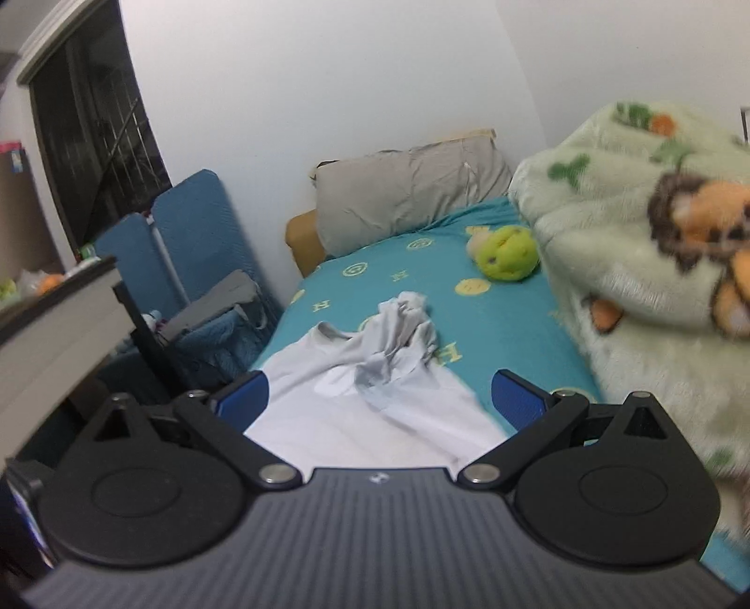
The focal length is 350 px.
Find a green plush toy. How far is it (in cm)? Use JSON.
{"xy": [504, 254], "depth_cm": 63.8}
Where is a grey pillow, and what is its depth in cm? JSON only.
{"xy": [376, 197], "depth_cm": 111.0}
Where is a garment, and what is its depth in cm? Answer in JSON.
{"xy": [368, 398], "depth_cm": 44.4}
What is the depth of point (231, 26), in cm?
102.4
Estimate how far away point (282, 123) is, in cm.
119.7
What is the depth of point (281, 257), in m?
1.385
